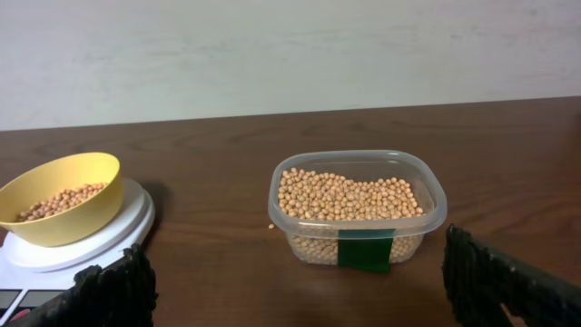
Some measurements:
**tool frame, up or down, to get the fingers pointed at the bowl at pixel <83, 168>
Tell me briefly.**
The gripper should go down.

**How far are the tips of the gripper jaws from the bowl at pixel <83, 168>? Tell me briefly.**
About 14.2 in straight-line.

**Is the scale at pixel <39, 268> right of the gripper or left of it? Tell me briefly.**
left

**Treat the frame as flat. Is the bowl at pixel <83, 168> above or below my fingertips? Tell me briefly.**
In the frame, the bowl at pixel <83, 168> is above the fingertips.

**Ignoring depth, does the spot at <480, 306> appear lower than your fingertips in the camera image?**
Yes.

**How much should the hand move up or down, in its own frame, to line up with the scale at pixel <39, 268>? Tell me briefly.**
It's 5.6 in down.

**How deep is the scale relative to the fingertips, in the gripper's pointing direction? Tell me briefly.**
5.6 in along the approach axis.

